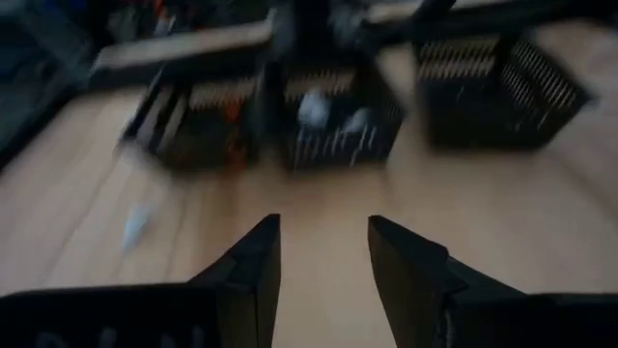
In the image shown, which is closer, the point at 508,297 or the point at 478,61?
the point at 508,297

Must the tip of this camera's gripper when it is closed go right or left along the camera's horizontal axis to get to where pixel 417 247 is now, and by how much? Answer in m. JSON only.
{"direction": "right", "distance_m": 0.018}

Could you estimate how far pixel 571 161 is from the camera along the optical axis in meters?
0.238

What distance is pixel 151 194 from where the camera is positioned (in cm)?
27.7

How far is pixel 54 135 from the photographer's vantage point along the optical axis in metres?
0.380

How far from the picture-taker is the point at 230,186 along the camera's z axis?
0.271 metres

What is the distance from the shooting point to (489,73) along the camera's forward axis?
1.093 ft

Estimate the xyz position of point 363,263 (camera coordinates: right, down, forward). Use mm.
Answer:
(34, 56, 201)

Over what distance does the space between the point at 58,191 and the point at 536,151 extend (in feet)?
1.414

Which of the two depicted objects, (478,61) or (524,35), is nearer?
(524,35)

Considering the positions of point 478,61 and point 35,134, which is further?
point 35,134

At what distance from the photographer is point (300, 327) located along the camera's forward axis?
177mm

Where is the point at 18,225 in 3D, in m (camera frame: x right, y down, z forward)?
(-0.256, 0.043, 0.272)

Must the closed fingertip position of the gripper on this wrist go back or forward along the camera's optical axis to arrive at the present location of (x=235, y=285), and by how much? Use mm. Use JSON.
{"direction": "back", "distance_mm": 52}

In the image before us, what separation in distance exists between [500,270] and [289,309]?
0.421 ft

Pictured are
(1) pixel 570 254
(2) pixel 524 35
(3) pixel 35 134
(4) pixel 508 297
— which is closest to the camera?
(4) pixel 508 297

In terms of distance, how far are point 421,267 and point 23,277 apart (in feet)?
0.956

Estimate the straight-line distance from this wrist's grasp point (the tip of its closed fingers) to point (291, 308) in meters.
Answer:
0.099

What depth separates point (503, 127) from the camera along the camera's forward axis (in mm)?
235

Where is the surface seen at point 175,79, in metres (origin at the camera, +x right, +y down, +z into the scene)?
(-0.148, -0.106, 0.339)

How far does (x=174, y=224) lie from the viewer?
0.248 meters

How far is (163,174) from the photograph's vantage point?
0.294m

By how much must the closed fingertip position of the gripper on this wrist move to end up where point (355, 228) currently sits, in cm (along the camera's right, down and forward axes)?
(2.1, 1.7, 11.1)

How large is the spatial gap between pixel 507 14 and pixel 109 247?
534 mm

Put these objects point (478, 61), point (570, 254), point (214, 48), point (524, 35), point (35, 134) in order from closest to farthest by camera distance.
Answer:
point (570, 254) < point (524, 35) < point (478, 61) < point (35, 134) < point (214, 48)

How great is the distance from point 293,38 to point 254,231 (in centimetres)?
38.2

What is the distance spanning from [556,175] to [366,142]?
14.3 centimetres
